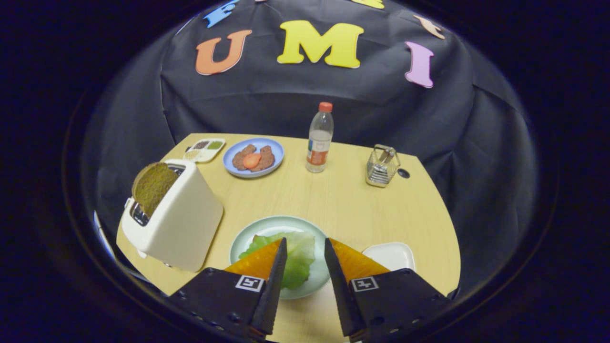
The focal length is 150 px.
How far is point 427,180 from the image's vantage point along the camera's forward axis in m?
0.48

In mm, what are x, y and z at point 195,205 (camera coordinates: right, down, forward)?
(-205, 64, 214)

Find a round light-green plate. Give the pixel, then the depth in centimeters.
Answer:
[267, 224], 29.9 centimeters

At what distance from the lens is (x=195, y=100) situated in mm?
534

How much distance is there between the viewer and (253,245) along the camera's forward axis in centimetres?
25.1

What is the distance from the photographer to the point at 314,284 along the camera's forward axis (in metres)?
0.21

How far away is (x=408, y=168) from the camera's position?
0.53 meters

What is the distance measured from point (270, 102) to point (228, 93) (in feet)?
0.76

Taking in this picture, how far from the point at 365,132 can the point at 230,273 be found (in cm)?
79.1

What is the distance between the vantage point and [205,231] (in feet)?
0.77

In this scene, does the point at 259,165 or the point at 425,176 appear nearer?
the point at 259,165

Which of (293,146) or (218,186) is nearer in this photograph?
(218,186)

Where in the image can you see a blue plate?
(276, 165)

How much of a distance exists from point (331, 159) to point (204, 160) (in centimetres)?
45.5

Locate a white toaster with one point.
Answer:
[183,224]

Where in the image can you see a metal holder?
[381,167]

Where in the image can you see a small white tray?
(391, 255)

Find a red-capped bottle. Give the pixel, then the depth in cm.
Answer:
(320,141), 39.2 cm

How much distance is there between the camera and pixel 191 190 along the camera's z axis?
0.673ft

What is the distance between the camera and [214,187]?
384 mm

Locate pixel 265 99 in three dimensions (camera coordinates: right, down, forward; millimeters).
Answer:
(-202, -396, 609)

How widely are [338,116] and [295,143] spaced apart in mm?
264

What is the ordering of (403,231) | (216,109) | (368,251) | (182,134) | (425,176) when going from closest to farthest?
(368,251) → (403,231) → (425,176) → (216,109) → (182,134)
